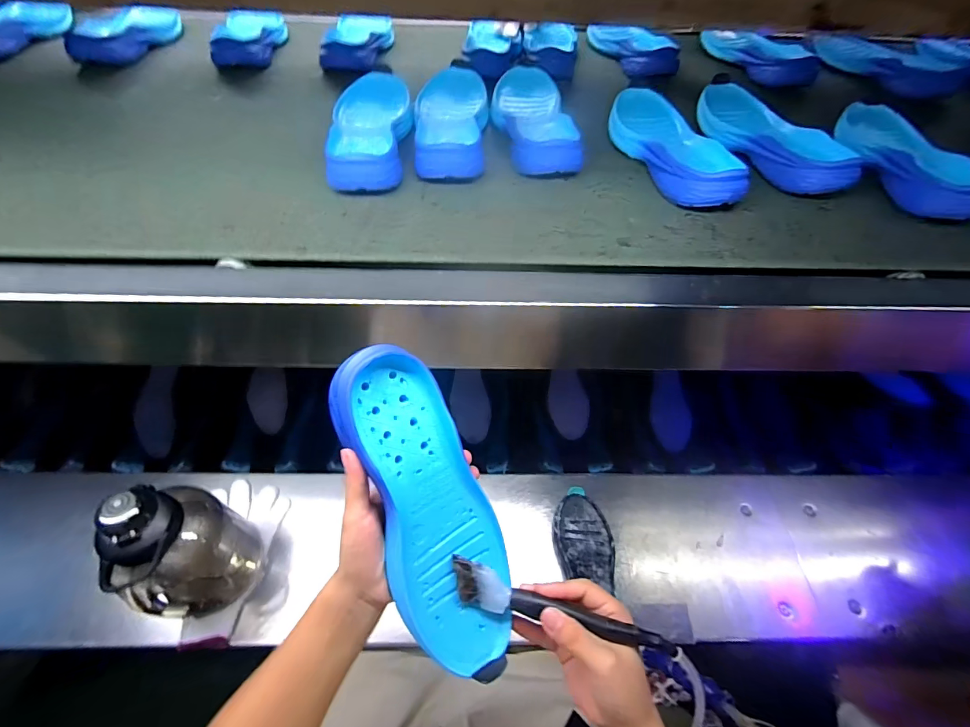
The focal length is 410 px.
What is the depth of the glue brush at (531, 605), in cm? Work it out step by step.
Edges: (454, 572), (676, 656)
Actual span parallel to the image plane ~ 18.5 cm
Span in pixels = sqrt((676 - 454)**2 + (656 - 572)**2) = 237 px
Depth = focal length * actual span / span in pixels = 410 * 18.5 / 237 = 32.0 cm
